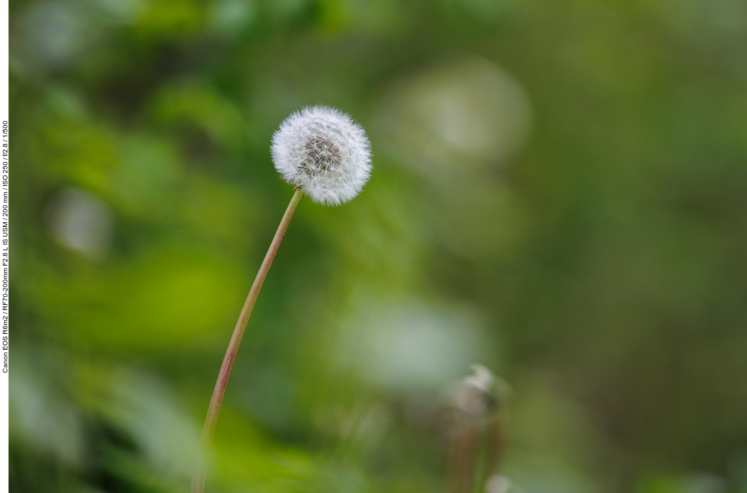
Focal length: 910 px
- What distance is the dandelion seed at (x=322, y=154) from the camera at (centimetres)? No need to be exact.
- 38 centimetres.
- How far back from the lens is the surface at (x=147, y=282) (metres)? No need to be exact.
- 0.42 metres.
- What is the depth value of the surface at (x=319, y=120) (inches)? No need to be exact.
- 15 inches.
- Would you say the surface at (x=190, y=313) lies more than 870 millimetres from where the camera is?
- No.
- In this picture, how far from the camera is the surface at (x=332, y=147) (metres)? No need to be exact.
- 0.38 metres.
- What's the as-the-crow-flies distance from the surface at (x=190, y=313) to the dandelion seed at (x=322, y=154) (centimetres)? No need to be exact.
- 10 centimetres.
